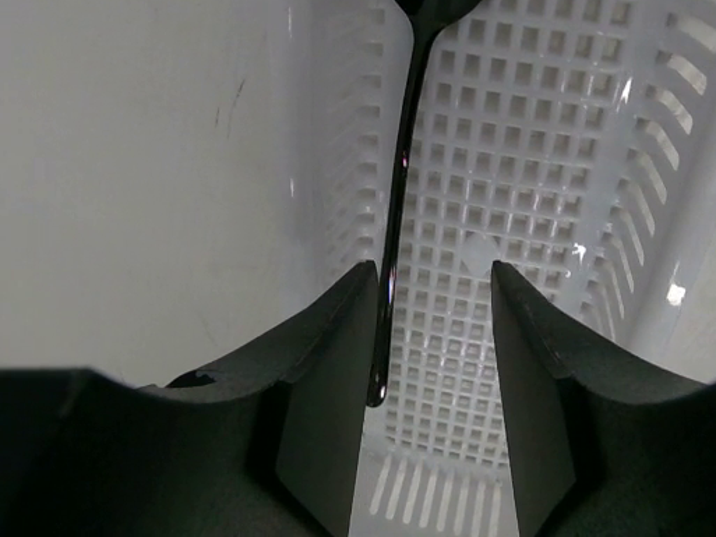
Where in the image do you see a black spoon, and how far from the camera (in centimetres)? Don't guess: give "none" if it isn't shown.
(411, 105), 16.3 cm
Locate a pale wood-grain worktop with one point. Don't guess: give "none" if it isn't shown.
none
